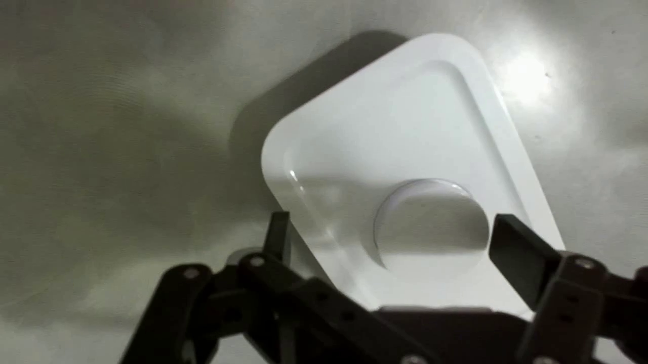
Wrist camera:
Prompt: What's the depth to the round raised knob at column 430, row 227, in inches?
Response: 6.6

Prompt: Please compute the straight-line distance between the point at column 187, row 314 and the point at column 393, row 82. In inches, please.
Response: 4.6

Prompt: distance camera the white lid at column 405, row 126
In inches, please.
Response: 6.4

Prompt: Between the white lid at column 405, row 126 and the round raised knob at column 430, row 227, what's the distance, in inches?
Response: 1.8

